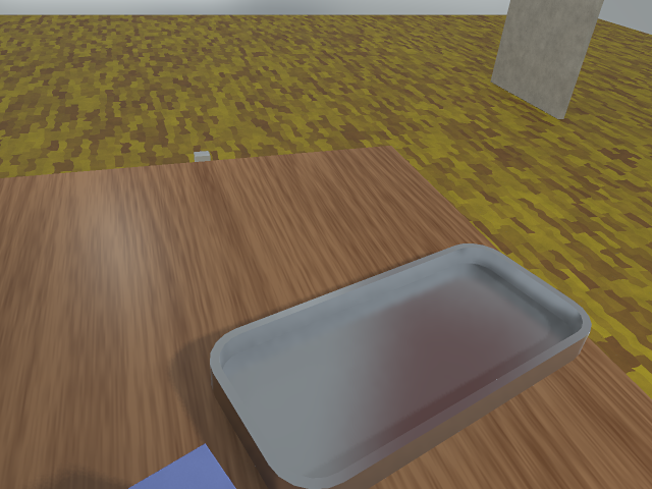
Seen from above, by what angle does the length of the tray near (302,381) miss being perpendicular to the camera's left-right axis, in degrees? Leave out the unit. 54
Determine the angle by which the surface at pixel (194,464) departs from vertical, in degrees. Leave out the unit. 90
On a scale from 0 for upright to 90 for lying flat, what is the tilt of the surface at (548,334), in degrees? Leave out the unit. 90
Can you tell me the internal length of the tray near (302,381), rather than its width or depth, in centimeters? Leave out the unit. 30.1
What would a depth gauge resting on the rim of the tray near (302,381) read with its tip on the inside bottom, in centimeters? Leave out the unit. 2.0
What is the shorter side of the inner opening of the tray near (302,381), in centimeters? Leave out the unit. 13.8
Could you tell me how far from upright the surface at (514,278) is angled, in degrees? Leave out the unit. 1
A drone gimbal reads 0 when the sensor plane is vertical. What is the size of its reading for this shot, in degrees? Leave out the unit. 35
